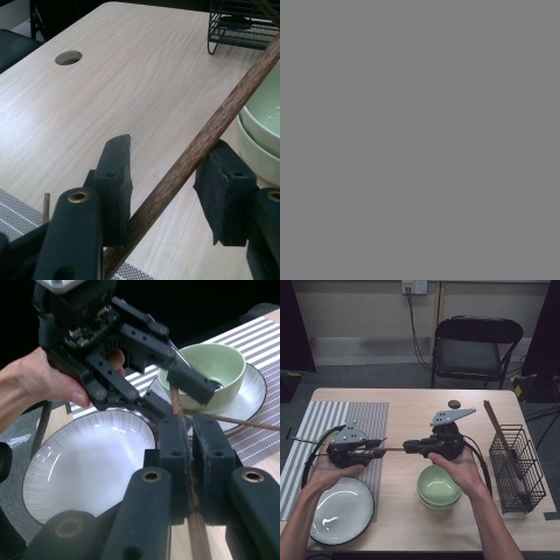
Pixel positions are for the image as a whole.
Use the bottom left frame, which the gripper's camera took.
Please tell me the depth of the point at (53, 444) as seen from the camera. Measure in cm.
38.4 centimetres.

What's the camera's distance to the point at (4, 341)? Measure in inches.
45.2 inches.

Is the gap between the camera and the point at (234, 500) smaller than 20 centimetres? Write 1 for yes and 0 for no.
1

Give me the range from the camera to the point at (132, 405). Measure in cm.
18.9 centimetres.

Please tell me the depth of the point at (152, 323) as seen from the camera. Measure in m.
0.216 metres.

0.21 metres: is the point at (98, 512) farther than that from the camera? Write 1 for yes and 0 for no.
1

